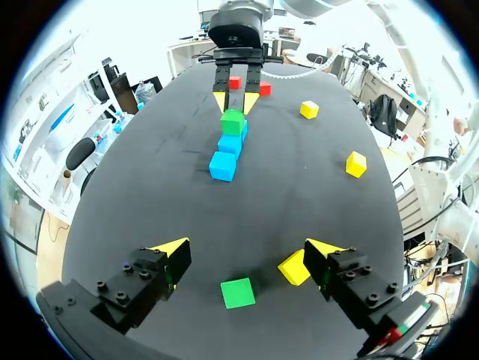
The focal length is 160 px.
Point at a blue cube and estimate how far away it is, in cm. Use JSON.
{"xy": [221, 164], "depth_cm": 21.4}
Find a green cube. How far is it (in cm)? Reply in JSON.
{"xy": [236, 292], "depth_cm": 13.2}
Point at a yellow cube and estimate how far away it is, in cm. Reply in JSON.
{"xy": [356, 165], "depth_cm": 22.1}
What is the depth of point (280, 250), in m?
0.182
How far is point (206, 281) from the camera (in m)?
0.160
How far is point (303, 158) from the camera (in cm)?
25.9
